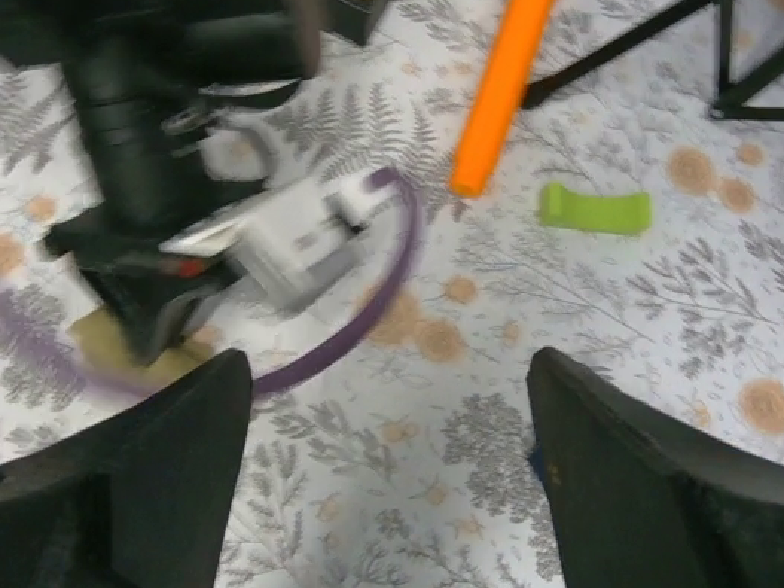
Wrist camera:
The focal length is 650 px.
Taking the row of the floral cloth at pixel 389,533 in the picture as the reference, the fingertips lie above it.
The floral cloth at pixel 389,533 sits 11.3 in from the gripper's fingertips.
